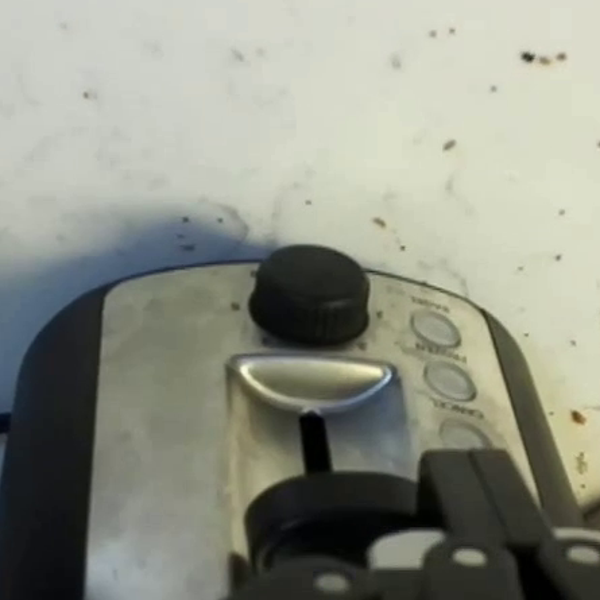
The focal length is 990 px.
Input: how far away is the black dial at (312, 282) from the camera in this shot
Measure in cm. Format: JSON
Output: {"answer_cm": 22.3}
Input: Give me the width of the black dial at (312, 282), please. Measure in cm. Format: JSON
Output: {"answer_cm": 2.6}
